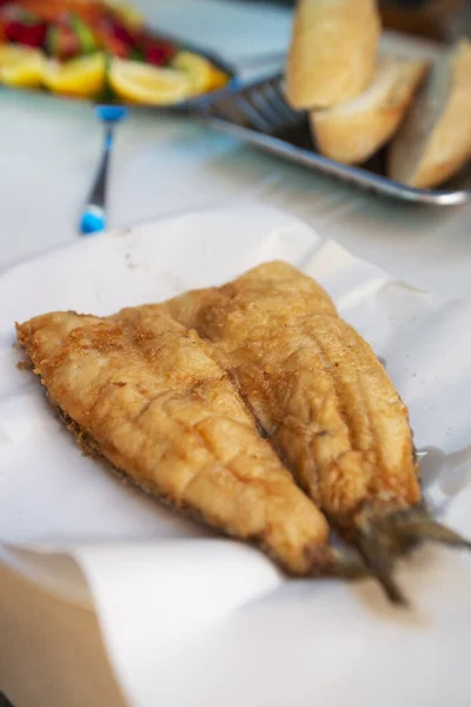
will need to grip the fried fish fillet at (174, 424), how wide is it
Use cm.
6.7 centimetres
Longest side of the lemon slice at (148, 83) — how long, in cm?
6.4 centimetres
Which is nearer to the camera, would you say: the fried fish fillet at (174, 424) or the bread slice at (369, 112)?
the fried fish fillet
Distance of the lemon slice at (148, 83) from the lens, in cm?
87.2 centimetres
